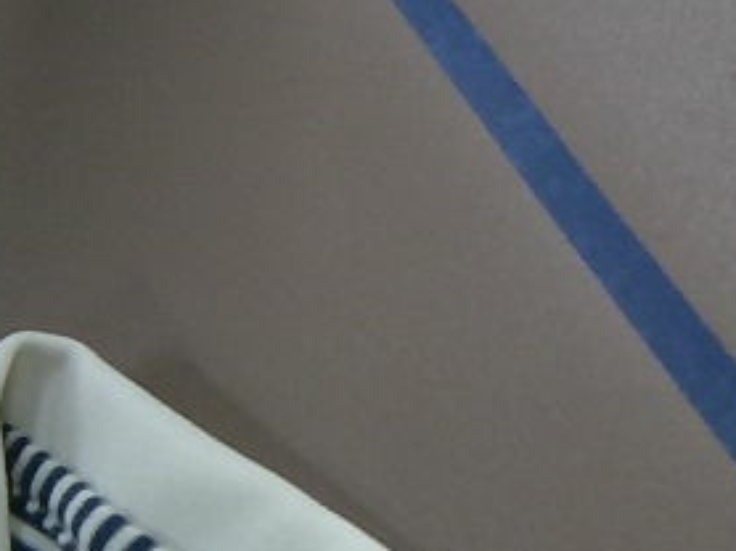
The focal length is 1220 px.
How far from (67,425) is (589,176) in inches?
4.10

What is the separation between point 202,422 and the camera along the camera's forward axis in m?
0.232

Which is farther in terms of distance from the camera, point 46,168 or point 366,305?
point 46,168

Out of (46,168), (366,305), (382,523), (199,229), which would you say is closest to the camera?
(382,523)

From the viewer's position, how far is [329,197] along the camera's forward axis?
243 millimetres

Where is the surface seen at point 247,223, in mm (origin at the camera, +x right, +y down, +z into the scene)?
(-23, -10, 249)

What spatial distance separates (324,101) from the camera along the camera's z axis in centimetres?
25.5

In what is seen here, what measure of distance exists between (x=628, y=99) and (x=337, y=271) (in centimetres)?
6.3

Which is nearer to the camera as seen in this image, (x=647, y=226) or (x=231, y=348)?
(x=647, y=226)

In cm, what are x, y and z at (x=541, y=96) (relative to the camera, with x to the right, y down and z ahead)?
(3.3, -3.4, 23.3)

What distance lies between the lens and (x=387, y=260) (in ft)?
0.756

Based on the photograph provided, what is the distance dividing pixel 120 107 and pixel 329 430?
9.9 cm

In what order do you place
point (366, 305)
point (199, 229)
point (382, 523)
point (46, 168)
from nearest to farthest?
1. point (382, 523)
2. point (366, 305)
3. point (199, 229)
4. point (46, 168)

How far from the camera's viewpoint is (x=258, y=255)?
24.4 centimetres

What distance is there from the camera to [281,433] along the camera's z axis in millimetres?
223

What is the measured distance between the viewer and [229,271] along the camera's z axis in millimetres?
246

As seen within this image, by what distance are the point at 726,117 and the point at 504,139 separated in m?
0.042

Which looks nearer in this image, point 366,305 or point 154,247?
point 366,305

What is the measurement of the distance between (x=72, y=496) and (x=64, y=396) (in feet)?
0.066

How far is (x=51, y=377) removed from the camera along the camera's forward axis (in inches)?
9.24

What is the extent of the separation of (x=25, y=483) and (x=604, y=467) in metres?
0.105

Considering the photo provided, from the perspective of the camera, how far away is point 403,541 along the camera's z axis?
0.667ft

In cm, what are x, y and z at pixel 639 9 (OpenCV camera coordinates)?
(5.2, -5.1, 23.2)
